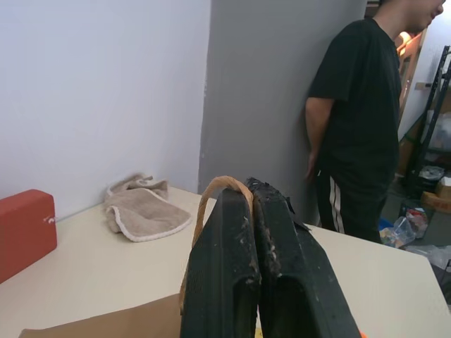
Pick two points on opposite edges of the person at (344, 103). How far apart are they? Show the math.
Physical span ≈ 29.5 cm
Opposite edges: (308, 93), (398, 118)
Apparent span = √((398 - 308)² + (118 - 93)²) = 93 px
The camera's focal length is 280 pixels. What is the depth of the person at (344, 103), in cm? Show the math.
Distance from the camera = focal length · physical span / apparent span = 280 · 29.5 / 93 = 88.8 cm
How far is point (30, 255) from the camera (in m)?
0.489
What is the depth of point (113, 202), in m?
0.643
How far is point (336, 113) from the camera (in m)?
0.899
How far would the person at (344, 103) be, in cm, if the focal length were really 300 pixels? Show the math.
Distance from the camera = focal length · physical span / apparent span = 300 · 29.5 / 93 = 95.2 cm
